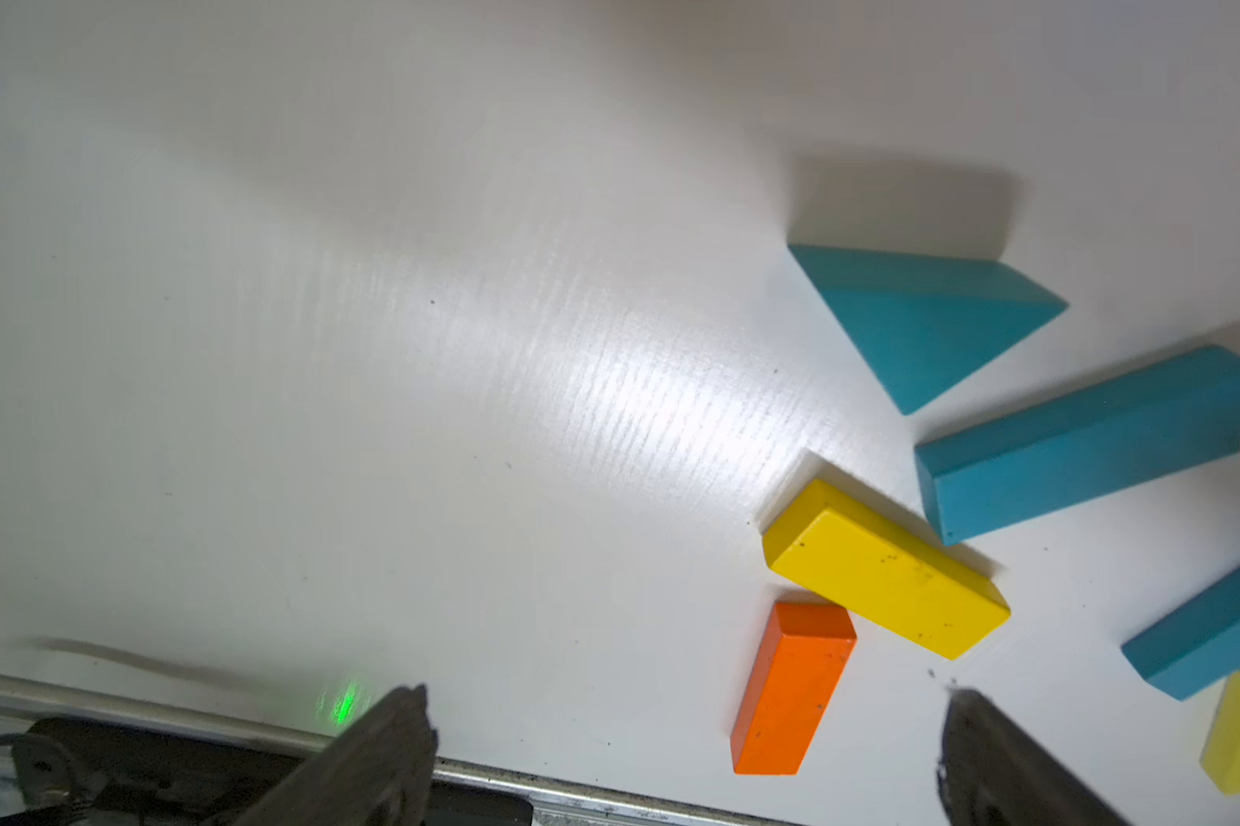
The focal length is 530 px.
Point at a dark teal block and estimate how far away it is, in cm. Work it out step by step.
Position in the image: (1158, 421)
Edges: (1076, 392), (1109, 493)
Apparent size = sqrt((1109 - 1076)^2 + (493 - 392)^2) = 106 px
Physical size: about 3.1 cm
Distance = focal length * physical size / apparent size = 530 * 3.1 / 106 = 15.5 cm
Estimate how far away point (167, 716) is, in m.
0.21
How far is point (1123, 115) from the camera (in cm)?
12.3
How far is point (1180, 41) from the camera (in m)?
0.12
